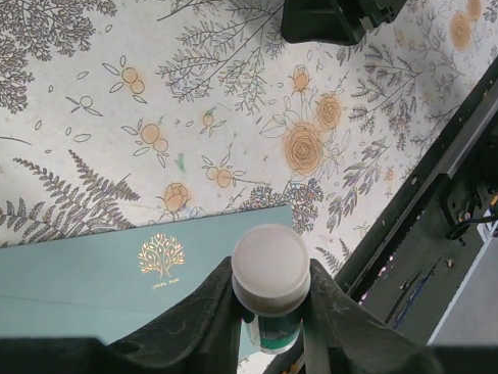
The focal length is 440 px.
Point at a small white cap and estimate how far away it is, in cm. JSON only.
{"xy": [270, 252], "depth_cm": 10.9}
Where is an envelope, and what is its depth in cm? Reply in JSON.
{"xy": [85, 286], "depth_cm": 25.9}
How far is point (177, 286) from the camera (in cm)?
29.5
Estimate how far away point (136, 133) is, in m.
0.272
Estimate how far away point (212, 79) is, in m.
0.301
